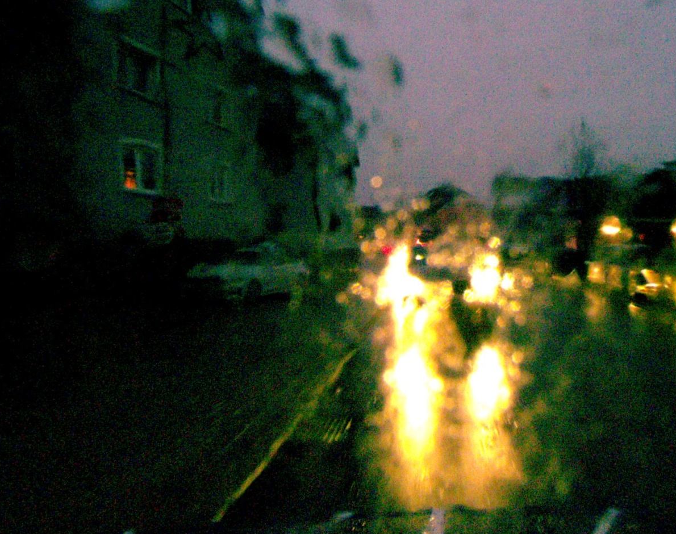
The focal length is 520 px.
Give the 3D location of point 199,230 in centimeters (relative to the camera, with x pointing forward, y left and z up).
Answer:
(1543, 366, 102)

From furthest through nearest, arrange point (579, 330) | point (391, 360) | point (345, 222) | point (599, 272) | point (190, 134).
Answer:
point (345, 222) > point (599, 272) > point (190, 134) > point (579, 330) > point (391, 360)

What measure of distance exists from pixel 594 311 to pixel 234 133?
1208 centimetres

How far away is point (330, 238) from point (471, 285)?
1569 centimetres

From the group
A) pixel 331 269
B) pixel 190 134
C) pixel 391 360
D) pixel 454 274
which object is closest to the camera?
pixel 391 360

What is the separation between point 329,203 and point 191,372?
1894 cm

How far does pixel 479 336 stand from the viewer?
1006 cm

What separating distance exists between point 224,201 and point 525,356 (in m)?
11.8

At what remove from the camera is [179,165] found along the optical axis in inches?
574

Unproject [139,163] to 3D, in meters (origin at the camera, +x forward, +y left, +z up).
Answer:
(13.37, 4.52, 2.46)

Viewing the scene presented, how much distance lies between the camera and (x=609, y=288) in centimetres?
1547

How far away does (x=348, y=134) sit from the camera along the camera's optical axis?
97.8 ft

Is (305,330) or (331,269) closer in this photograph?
(305,330)

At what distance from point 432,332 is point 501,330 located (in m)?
1.43

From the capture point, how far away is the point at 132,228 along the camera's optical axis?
13068 millimetres

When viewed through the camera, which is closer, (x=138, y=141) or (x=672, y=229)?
(x=138, y=141)

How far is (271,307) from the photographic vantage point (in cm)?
1420

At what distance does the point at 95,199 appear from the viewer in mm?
12050

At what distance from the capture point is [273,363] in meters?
7.70

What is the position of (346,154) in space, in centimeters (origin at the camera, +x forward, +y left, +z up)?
(2937, -68, 634)

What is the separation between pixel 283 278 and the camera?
49.8ft

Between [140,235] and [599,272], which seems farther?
[599,272]

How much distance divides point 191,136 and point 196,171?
3.13 ft
